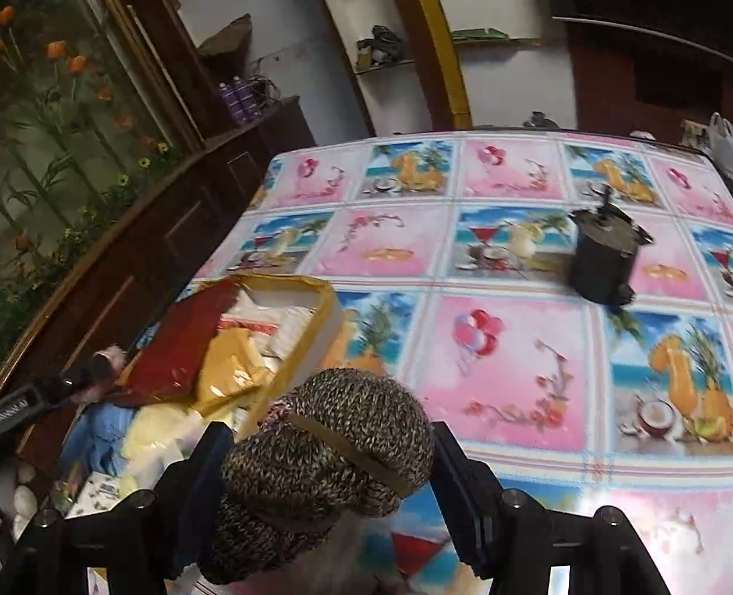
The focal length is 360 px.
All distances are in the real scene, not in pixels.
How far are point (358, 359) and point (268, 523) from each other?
19.9 centimetres

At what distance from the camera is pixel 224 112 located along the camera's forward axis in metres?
1.30

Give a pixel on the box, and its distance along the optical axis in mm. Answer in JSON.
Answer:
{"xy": [326, 313], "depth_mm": 287}

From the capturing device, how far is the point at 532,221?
0.35 metres

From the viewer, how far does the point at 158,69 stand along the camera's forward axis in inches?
38.63

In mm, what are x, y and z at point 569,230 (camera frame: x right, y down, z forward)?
(210, -74, 325)

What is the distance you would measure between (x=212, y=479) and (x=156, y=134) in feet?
4.64

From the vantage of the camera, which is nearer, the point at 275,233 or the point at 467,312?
the point at 467,312

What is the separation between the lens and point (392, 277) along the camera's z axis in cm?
34.0

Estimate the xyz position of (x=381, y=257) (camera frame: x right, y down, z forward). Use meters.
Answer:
(0.015, -0.041, 0.369)

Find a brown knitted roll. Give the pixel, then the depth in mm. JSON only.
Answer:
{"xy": [332, 452], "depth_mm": 89}

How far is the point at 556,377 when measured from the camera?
22.3cm

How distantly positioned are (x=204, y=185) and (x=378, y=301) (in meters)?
1.21

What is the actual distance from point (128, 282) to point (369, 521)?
3.592ft

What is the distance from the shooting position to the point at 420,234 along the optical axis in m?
0.38

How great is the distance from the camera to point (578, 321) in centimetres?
24.9

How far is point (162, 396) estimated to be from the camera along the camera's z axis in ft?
0.69

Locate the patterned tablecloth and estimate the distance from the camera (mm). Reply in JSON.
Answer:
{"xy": [507, 359], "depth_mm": 245}

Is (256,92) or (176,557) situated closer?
(176,557)

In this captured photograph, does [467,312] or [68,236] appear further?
[68,236]
